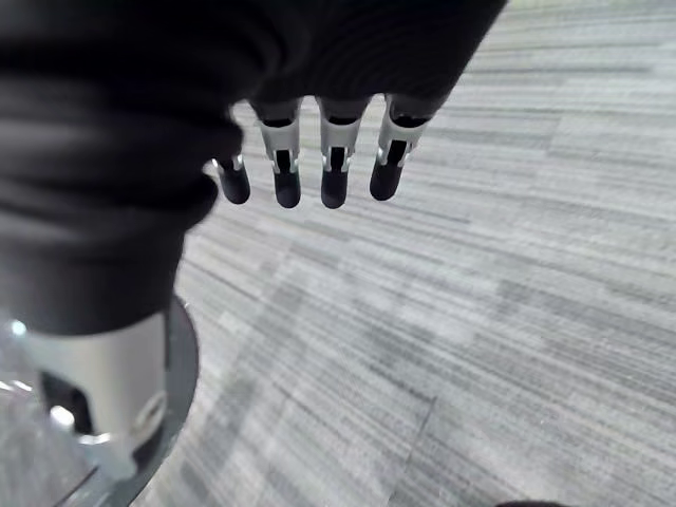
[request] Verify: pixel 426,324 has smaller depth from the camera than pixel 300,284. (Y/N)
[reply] Y.
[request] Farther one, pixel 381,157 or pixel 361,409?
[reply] Pixel 361,409.
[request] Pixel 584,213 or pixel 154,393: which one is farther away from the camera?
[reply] Pixel 584,213.
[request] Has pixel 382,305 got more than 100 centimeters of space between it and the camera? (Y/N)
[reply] N.
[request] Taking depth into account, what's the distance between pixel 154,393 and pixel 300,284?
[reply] 64.2 centimeters.
